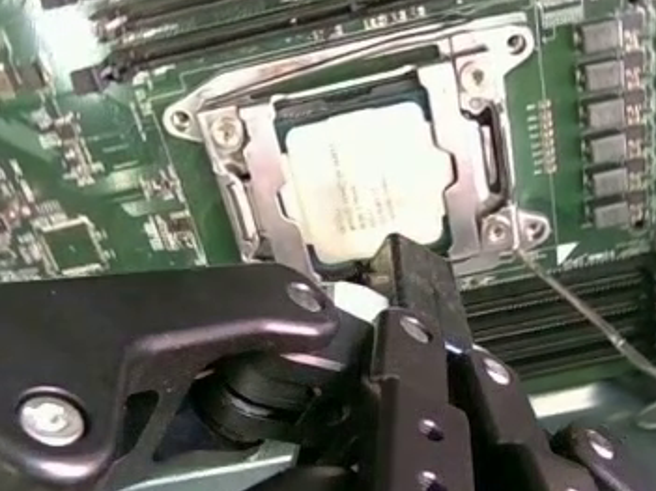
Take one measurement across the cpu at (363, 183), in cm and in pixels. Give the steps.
Actual size ~ 4.9 cm
Edges: (283, 201), (451, 164)
Size in pixels = sqrt((451 - 283)**2 + (201 - 164)**2) = 172 px
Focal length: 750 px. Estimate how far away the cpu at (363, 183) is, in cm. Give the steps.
Depth = focal length * actual size / size in pixels = 750 * 4.9 / 172 = 21.4 cm
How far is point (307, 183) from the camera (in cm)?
20.9
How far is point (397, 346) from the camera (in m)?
0.112
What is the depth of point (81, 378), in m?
0.077
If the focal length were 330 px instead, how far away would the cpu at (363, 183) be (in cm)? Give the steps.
Depth = focal length * actual size / size in pixels = 330 * 4.9 / 172 = 9.4 cm
